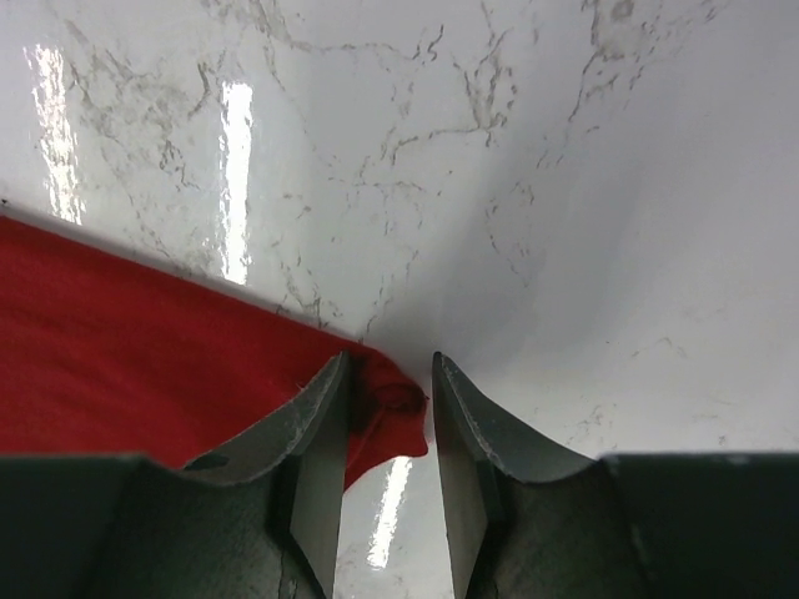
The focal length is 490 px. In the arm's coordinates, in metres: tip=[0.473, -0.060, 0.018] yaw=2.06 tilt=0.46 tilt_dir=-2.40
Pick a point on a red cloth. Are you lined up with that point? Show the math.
Red cloth: pixel (126, 356)
Spot straight below the gripper: (392, 363)
Gap right in the picture ~ -0.088 m
Gap up in the picture ~ -0.001 m
Picture right, in the arm's axes = (cos(yaw), sin(yaw)) = (cos(2.06), sin(2.06)) = (-0.470, 0.883)
Picture up, in the arm's axes = (-sin(yaw), cos(yaw)) = (-0.883, -0.470)
Move = gap right * picture right + gap up * picture up = -0.088 * (-0.470, 0.883) + (-0.001) * (-0.883, -0.470) = (0.042, -0.077) m
New position = tip + move = (0.473, -0.060) + (0.042, -0.077) = (0.515, -0.137) m
Distance to move = sqrt(0.042**2 + (-0.077)**2) = 0.088 m
Lined up (within 0.02 m)? 0.088 >= 0.02, so no
